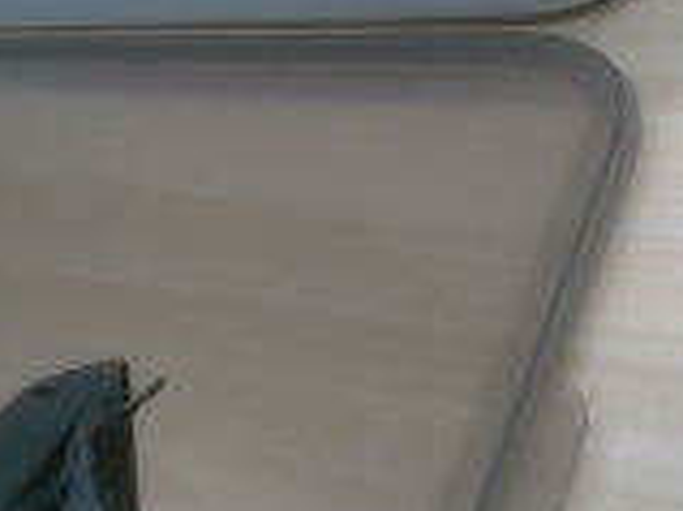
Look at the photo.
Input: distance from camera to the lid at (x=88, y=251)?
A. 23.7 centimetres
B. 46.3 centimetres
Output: A. 23.7 centimetres
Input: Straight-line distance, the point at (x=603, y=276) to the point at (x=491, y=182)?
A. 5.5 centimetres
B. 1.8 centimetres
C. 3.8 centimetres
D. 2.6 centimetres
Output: C. 3.8 centimetres
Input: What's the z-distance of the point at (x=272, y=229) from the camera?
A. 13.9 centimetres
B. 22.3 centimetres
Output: B. 22.3 centimetres
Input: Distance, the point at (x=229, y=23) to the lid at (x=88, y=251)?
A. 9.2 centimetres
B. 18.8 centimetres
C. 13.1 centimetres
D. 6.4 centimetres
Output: A. 9.2 centimetres
